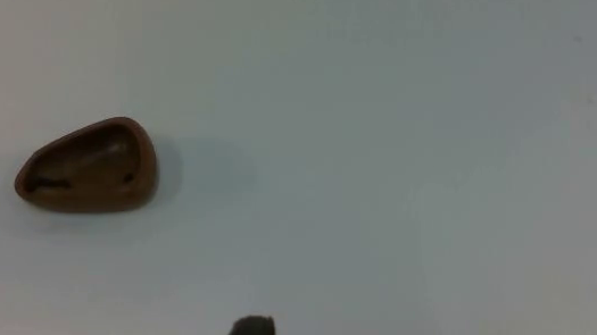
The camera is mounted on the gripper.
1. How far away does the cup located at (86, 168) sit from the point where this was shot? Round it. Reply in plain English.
The estimated depth of the cup located at (86, 168) from the camera is 50 cm.
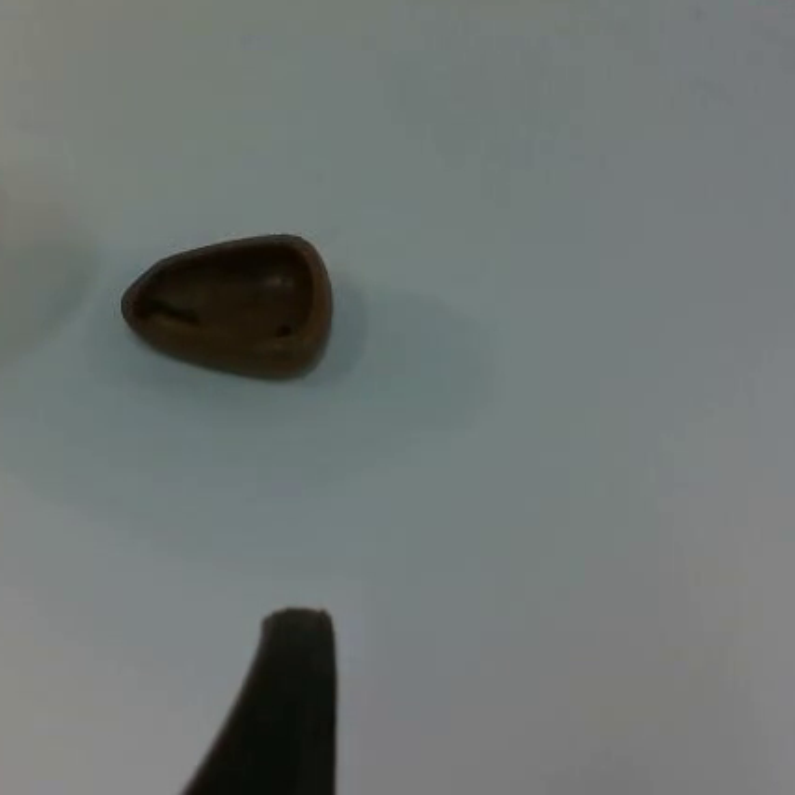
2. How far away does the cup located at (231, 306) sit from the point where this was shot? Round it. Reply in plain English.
The estimated depth of the cup located at (231, 306) from the camera is 52 cm.
